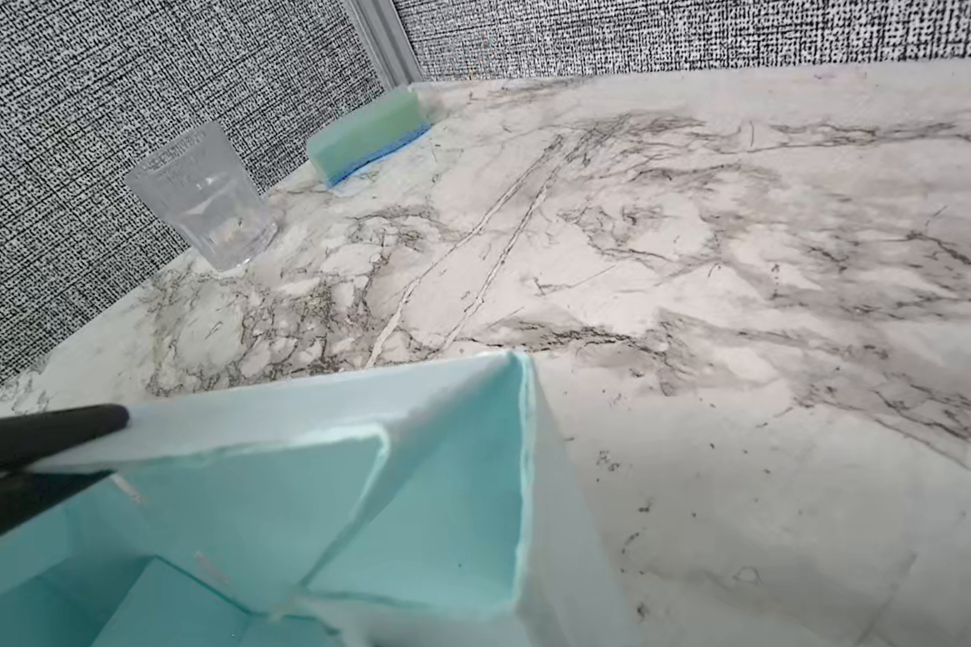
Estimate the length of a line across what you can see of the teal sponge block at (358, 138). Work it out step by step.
True size ≈ 10.9 cm
Endpoints: (314, 164), (420, 104)
Size in pixels = √((420 − 314)² + (164 − 104)²) = 122 px
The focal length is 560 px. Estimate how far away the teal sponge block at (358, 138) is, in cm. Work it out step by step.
Depth = focal length × true size ÷ size in pixels = 560 × 10.9 ÷ 122 = 50.0 cm
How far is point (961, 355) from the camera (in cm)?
17.7
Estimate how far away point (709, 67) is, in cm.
42.3
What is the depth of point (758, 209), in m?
0.263
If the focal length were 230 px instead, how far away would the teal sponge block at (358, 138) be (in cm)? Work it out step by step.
Depth = focal length × true size ÷ size in pixels = 230 × 10.9 ÷ 122 = 20.5 cm
